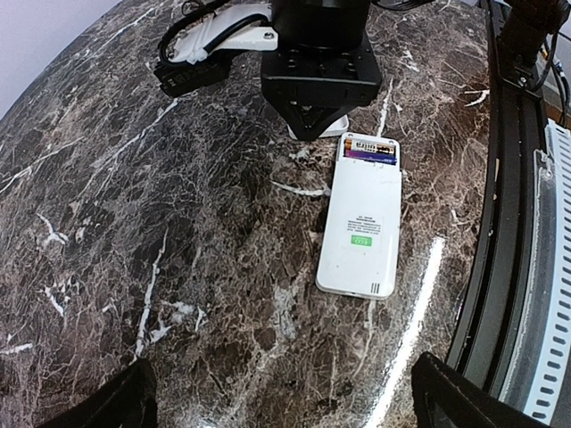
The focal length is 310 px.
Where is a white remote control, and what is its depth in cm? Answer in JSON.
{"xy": [359, 251], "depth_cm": 20.6}
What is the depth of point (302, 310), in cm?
21.0
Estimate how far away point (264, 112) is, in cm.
29.0
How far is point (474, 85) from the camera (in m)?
0.290
